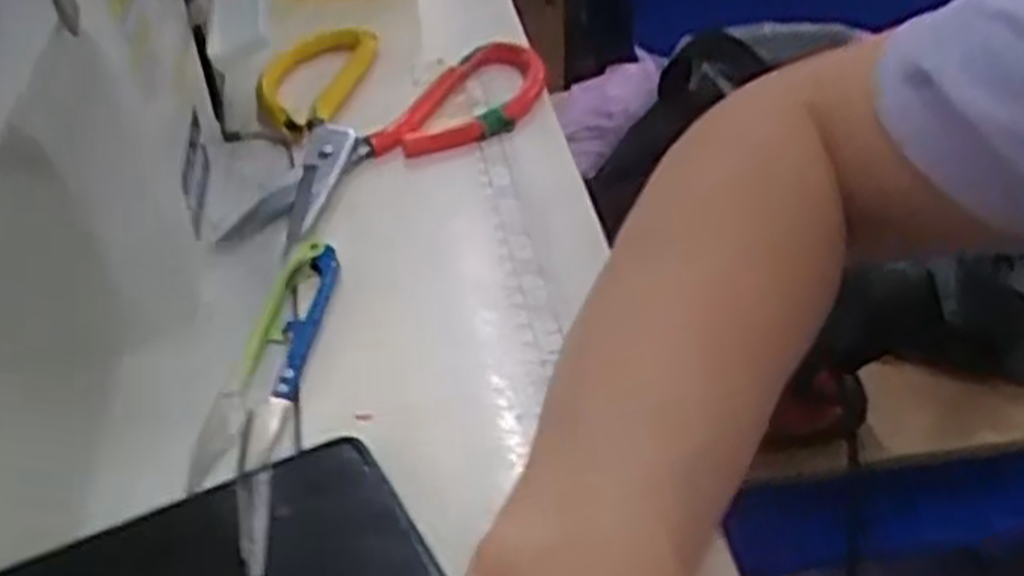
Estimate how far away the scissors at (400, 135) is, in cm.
48.9
